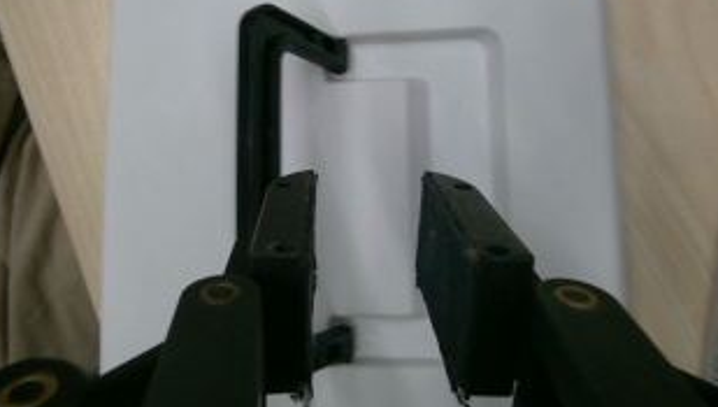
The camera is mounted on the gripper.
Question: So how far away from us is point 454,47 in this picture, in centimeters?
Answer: ~17.1 cm

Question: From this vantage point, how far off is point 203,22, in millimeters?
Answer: ~175 mm

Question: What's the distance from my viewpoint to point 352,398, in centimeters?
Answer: ~17.0 cm

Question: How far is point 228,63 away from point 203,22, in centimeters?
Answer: ~1.9 cm

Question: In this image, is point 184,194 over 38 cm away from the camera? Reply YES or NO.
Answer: NO

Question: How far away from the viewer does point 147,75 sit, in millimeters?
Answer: ~177 mm

